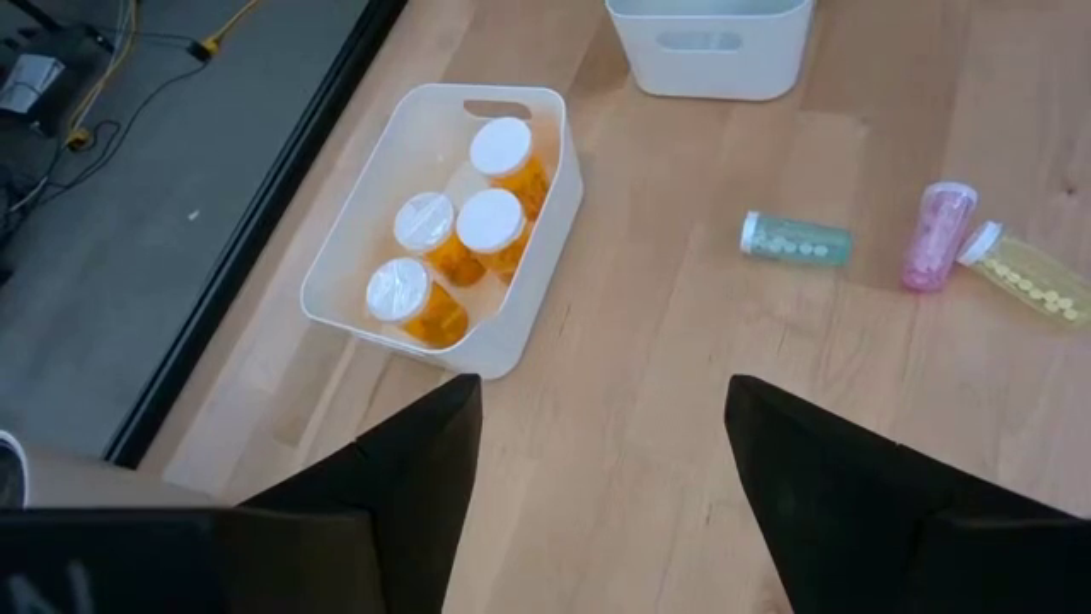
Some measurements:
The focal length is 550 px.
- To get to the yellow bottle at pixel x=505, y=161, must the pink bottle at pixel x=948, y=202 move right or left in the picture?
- left
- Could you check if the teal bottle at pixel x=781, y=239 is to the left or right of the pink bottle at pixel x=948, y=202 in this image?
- left
